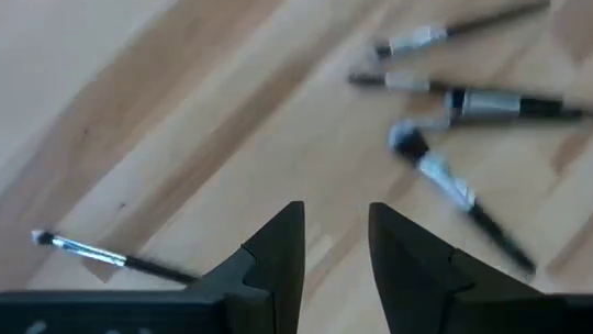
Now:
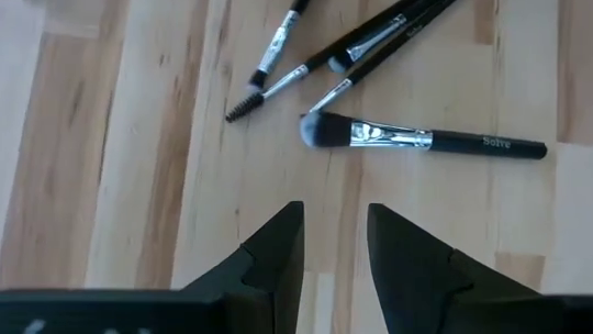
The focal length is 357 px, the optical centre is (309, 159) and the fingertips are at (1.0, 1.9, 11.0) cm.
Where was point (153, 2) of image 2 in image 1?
out of view
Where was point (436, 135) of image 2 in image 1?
[477, 204]
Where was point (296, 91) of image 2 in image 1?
[409, 96]
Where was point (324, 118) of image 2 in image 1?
[415, 133]
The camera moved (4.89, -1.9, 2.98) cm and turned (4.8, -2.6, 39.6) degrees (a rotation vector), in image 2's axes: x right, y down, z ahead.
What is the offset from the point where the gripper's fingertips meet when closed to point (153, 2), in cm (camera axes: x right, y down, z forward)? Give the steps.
In image 1: out of view, so can't triangulate
Depth by eye ≈ 20.4 cm
Right of the camera ≈ -9.1 cm
Down from the camera ≈ -9.0 cm
Offset = (right, down, depth) − fingertips = (-9.1, -9.0, 20.4) − (1.0, 1.9, 11.0) = (-10.1, -10.9, 9.4) cm
Between the fingers? no
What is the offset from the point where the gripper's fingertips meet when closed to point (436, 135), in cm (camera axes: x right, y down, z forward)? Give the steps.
In image 1: (477, 204)
Lens distortion: small
Corrected for the turn = (477, 204) rotated by (-4.8, 2.6, -39.6) degrees = (496, 107)
Shift in x = 496 − 436 = 60 px
Pixels from centre = 496 − 309 = 187 px
Depth = (focal length × move right − pixels from centre × move ahead) ÷ shift = (357 × 4.89 − 187 × 2.98) ÷ 60 = (1745.73 − 557.26) ÷ 60 = 1188.47 ÷ 60 = 19.8 cm
Right of the camera = (x − centre x) × depth ÷ focal length = (436 − 309) × 19.8 ÷ 357 = 7.0 cm
Down from the camera = (y − centre y) × depth ÷ focal length = (135 − 159) × 19.8 ÷ 357 = -1.3 cm
Offset = (right, down, depth) − fingertips = (7.0, -1.3, 19.8) − (1.0, 1.9, 11.0) = (6.0, -3.2, 8.8) cm
Between the fingers? no
